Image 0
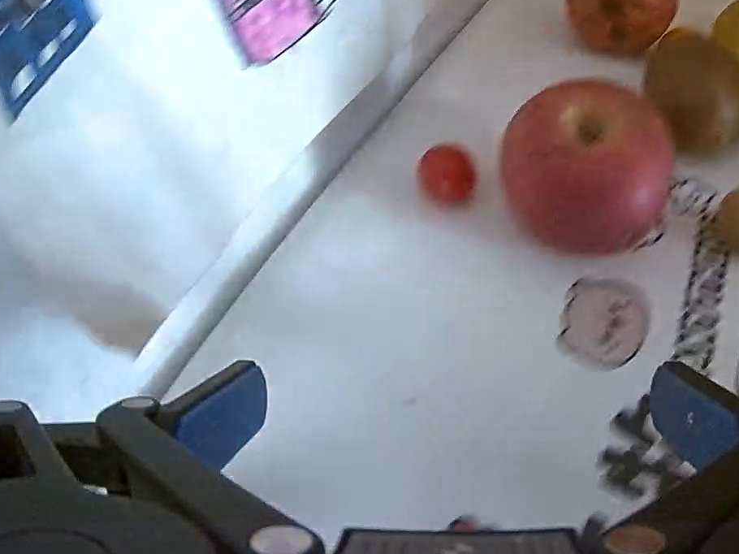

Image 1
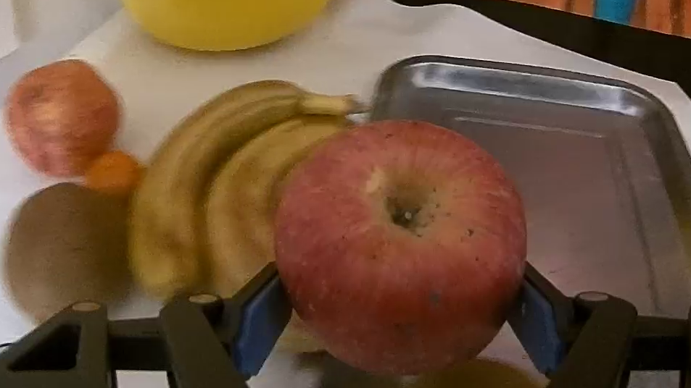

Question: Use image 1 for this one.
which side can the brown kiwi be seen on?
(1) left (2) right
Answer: 1

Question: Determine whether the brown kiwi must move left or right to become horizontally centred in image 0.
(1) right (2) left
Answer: 2

